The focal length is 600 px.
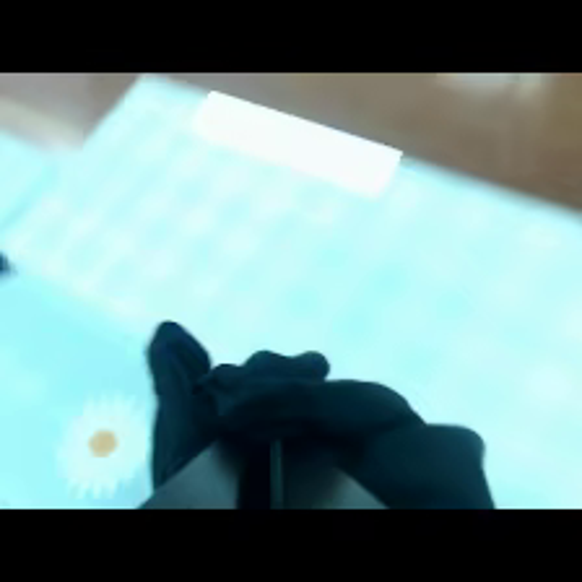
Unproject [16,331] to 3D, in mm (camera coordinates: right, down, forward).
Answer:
(-304, 10, 770)

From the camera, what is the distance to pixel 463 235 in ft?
2.13

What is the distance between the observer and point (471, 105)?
71.2 cm

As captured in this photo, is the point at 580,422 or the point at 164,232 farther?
the point at 164,232

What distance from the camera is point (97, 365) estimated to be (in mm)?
714

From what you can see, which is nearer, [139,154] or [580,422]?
[580,422]

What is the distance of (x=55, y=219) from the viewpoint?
2.746ft

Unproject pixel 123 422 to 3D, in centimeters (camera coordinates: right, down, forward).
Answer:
(-14.6, 11.2, 67.3)

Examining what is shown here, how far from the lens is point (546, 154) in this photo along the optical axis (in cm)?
65.7

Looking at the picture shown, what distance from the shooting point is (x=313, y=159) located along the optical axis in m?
0.75

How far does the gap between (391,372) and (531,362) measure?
132 millimetres

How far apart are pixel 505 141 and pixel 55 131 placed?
2.103ft

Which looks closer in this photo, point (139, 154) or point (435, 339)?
point (435, 339)

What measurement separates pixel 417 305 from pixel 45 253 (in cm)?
49.9

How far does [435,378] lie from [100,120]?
623 mm

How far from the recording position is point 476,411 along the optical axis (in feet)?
1.88

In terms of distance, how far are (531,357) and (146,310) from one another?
0.43 metres

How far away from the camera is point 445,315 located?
24.32 inches

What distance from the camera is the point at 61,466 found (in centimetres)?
67.2

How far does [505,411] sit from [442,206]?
0.792 feet

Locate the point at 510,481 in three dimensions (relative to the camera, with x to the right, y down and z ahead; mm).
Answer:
(233, 144, 541)
